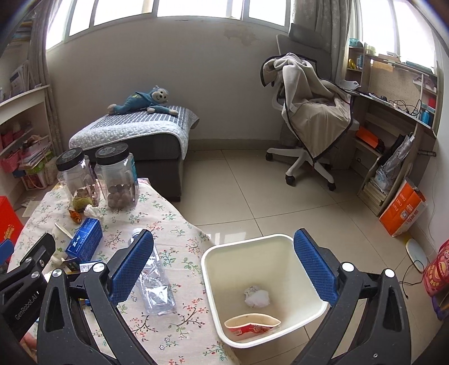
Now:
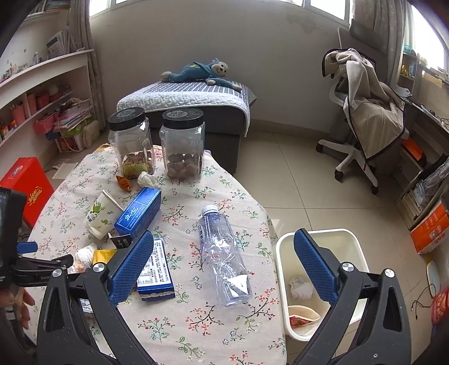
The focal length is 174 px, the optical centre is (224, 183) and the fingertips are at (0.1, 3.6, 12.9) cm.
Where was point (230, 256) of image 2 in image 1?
[153, 271]
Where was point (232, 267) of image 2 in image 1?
[160, 281]
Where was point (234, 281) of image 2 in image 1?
[155, 292]
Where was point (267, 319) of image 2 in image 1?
[197, 327]
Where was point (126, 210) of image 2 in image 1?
[73, 238]
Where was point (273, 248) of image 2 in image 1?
[200, 261]
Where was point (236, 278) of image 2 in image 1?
[156, 290]
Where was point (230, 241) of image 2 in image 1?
[154, 259]
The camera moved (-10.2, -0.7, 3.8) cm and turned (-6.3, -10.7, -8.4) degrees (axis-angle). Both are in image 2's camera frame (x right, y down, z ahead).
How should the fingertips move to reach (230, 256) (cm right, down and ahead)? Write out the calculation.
Same point in image 1: (153, 271)
Lens distortion: too large to triangulate
Depth by eye ≈ 25.6 cm
Right of the camera ≈ 0.9 cm
Down from the camera ≈ 11.4 cm
From the fingertips = (right, down, depth) − fingertips = (0.9, 11.4, 25.6) − (0.1, 3.6, 12.9) = (0.8, 7.8, 12.7) cm
Between the fingers? no
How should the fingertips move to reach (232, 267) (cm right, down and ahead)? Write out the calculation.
Same point in image 1: (160, 281)
Lens distortion: too large to triangulate
Depth by eye ≈ 24.4 cm
Right of the camera ≈ 1.1 cm
Down from the camera ≈ 12.9 cm
From the fingertips = (right, down, depth) − fingertips = (1.1, 12.9, 24.4) − (0.1, 3.6, 12.9) = (1.0, 9.3, 11.5) cm
Between the fingers? no
